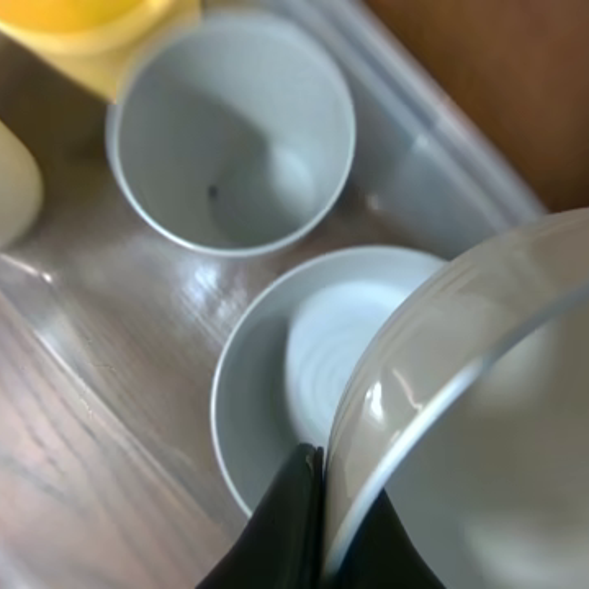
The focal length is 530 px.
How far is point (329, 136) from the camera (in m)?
0.17
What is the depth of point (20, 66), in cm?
24.9
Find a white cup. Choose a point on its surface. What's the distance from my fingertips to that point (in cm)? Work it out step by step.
Where the fingertips would meet: pixel (319, 487), depth ≈ 9.5 cm
White cup: pixel (233, 113), depth ≈ 20.4 cm
Forward = object depth − fingertip depth = 20.4 − 9.5 = 10.9 cm
Right of the fingertips ≈ -3.3 cm
Down from the fingertips ≈ -10.3 cm
Straight-line distance = √(forward² + right² + down²) = √(10.9² + (-3.3)² + (-10.3)²) = 15.4 cm
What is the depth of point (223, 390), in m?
0.21
